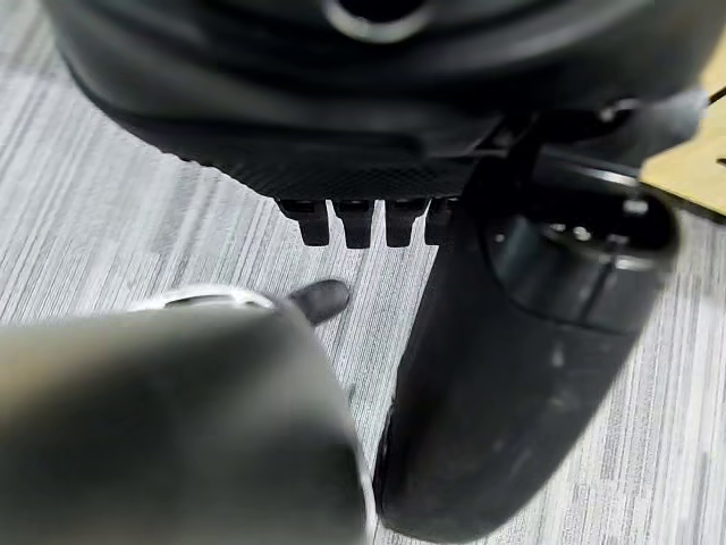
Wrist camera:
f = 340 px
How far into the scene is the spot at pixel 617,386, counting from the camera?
approx. 0.673 m

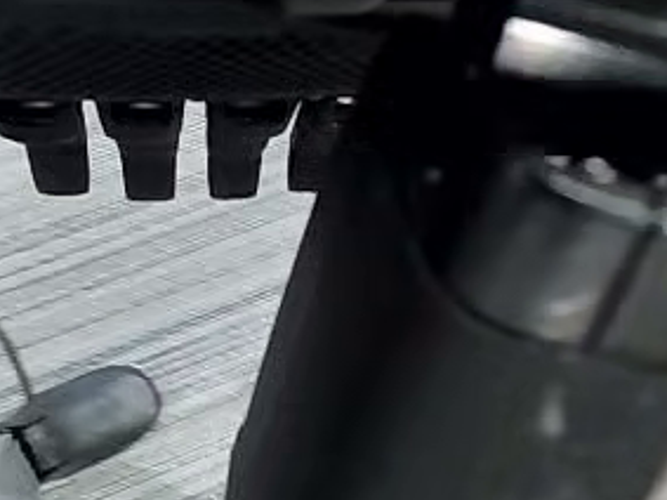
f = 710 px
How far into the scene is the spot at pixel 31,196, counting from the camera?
approx. 0.578 m

